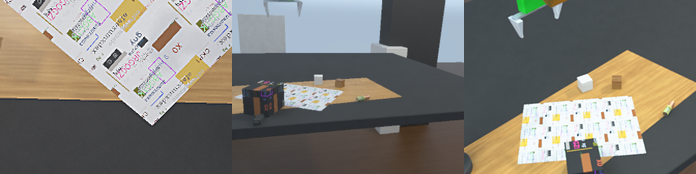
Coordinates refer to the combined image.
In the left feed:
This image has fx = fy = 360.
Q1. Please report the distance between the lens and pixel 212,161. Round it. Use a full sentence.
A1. Pixel 212,161 is at a depth of 37 centimeters.

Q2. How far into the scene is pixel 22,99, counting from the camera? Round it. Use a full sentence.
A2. Relative to the camera, pixel 22,99 sits at a depth of 35 centimeters.

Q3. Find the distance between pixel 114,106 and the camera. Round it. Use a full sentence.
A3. The distance between the camera and pixel 114,106 comes out to 35 centimeters.

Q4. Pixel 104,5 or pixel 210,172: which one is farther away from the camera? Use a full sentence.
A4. Of pixel 104,5 and pixel 210,172, the more distant from the viewpoint is pixel 210,172.

